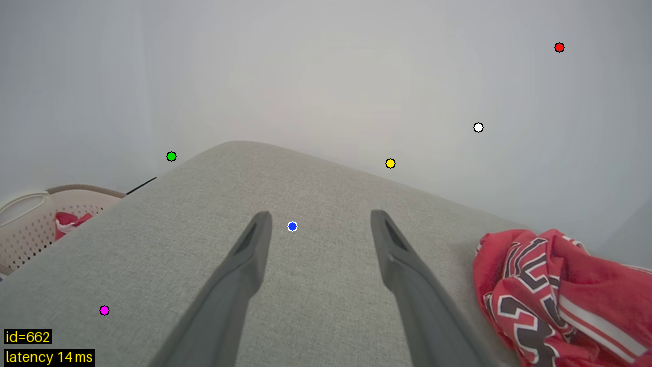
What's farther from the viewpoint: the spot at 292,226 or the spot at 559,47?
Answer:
The spot at 559,47
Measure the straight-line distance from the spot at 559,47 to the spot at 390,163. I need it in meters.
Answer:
0.409 m
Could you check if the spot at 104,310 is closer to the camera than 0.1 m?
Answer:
Nope
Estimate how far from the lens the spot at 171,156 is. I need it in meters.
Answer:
0.790 m
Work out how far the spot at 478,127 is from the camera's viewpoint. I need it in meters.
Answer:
0.569 m
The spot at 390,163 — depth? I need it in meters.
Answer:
0.648 m
